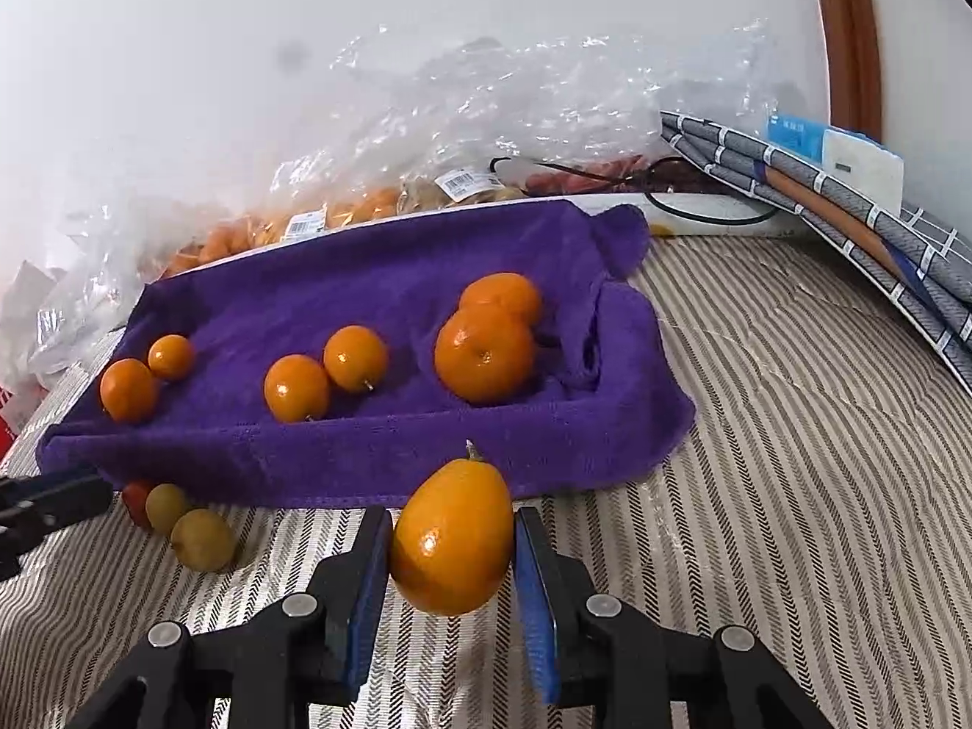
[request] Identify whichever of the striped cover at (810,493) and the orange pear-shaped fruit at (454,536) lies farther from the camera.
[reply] the striped cover
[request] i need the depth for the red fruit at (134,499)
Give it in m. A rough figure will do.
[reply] 0.18 m
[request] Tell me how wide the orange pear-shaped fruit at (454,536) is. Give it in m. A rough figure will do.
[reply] 0.03 m
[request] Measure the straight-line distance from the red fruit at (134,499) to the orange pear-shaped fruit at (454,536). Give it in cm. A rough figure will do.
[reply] 18 cm
